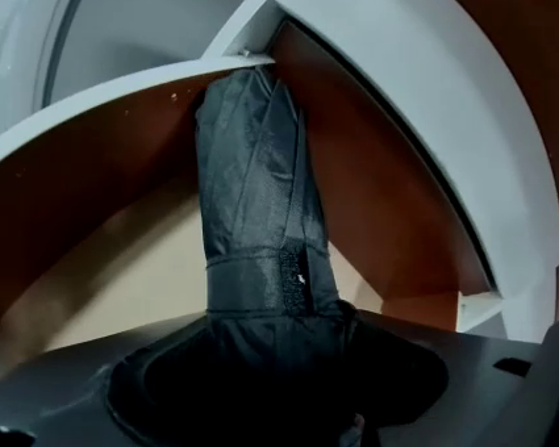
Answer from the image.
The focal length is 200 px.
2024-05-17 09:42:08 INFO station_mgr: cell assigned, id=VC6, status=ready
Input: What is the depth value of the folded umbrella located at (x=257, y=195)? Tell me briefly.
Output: It's 9.8 centimeters away.
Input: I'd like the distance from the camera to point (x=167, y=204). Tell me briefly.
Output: Depth: 14.5 centimeters.
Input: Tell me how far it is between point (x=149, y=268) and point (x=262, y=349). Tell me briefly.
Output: About 9.7 centimeters.
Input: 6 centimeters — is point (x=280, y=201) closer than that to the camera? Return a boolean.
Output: false
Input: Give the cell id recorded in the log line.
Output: VC6
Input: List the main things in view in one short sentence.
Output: A folded black umbrella, reddish-brown panels with white edges, a pale flat surface and dark gripper parts are in view.
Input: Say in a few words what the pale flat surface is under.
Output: the folded black umbrella
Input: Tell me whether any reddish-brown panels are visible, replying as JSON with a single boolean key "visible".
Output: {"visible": true}
